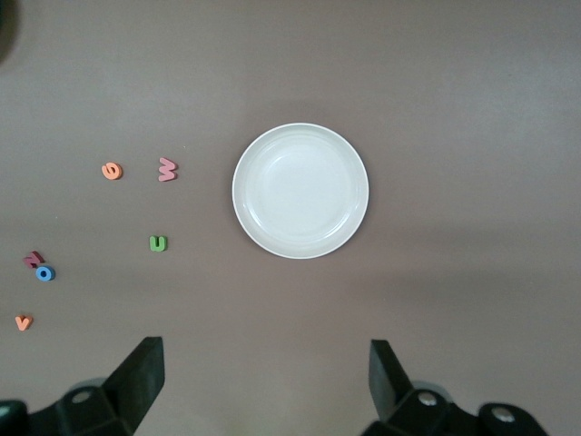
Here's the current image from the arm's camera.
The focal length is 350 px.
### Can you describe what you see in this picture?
I see a round white plate on a plain surface with several small colourful letters scattered to its left, and the dark fingers of my gripper at the bottom edge.

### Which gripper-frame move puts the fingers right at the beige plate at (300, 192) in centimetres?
2.5 cm to the right, 5.8 cm up and 37.5 cm forward

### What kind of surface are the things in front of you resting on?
They are on a plain, smooth, greyish-beige surface.

